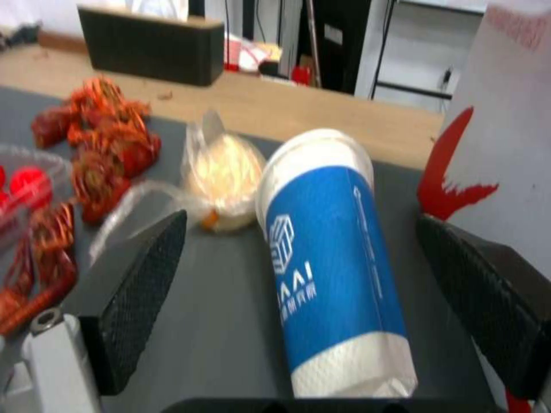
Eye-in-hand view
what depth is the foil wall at foil wall not found
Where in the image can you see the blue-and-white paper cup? (330, 258)
